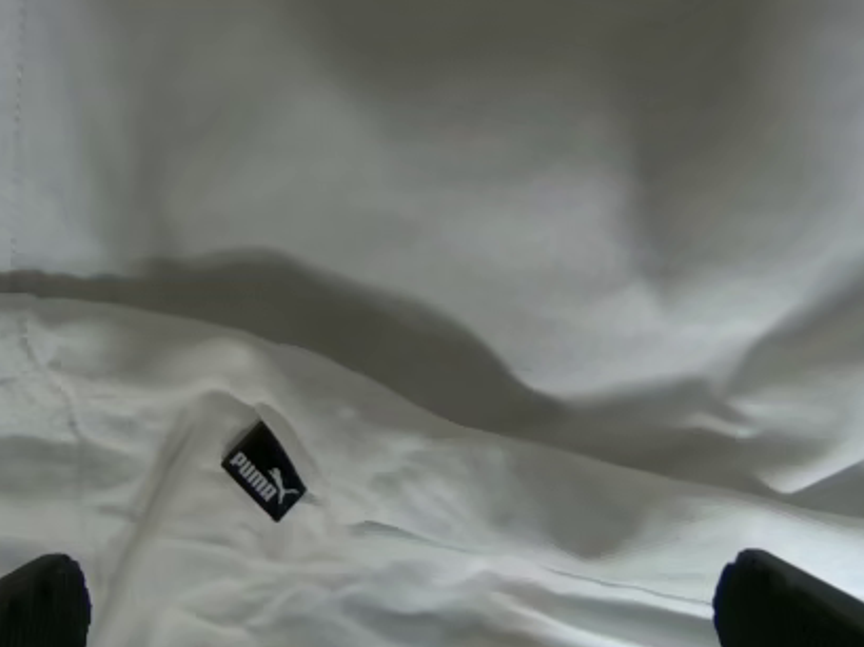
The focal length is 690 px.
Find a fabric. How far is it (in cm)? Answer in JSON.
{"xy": [648, 207], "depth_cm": 12.7}
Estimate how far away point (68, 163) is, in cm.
12.5
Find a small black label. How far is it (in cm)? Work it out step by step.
Pixel: (260, 468)
Edge pixels: (240, 442), (295, 503)
Size in the image = √((295 - 240)² + (503 - 442)²) = 82 px
Real size ≈ 1.8 cm
Distance = focal length · real size / size in the image = 690 · 1.8 / 82 = 15.1 cm
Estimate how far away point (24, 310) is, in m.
0.134
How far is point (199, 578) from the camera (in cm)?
15.8
